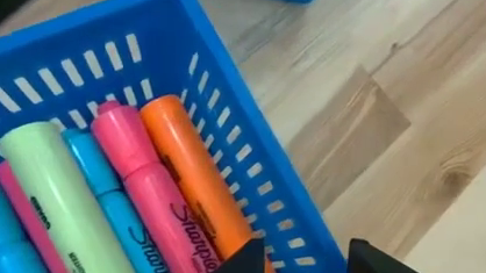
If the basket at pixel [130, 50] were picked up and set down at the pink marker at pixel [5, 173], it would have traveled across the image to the left.
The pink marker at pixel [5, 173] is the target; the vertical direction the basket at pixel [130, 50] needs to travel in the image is down.
